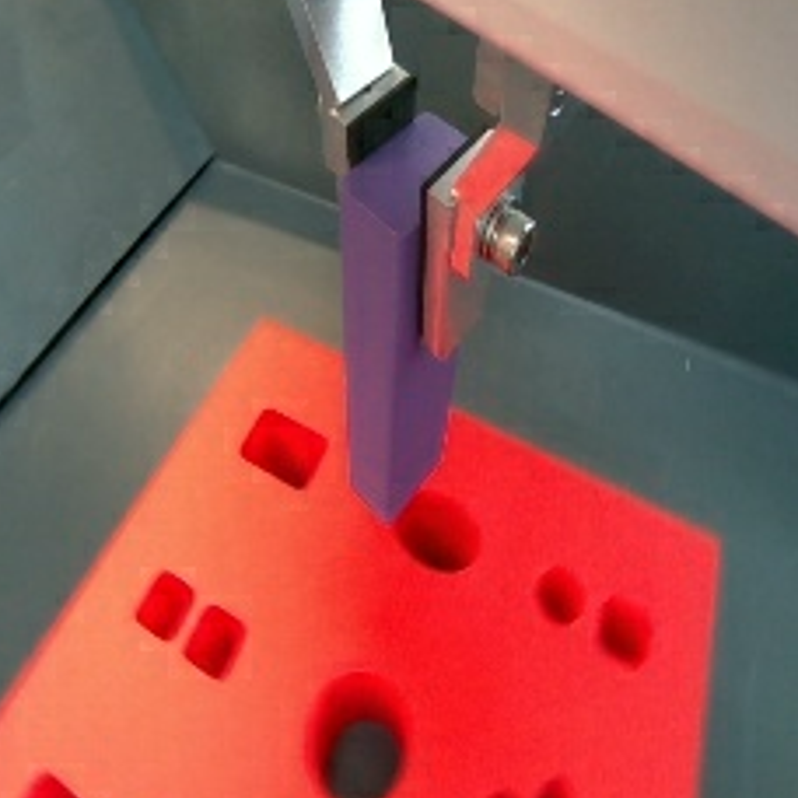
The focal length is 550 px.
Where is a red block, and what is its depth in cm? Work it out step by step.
Location: (530, 638)
Edge pixels: (82, 586), (715, 586)
Apparent size = 715 - 82 = 633 px
Real size: about 25.3 cm
Distance from the camera = focal length * real size / apparent size = 550 * 25.3 / 633 = 22.0 cm
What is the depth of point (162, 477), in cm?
24.2
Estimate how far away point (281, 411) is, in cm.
25.9
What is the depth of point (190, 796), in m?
0.182
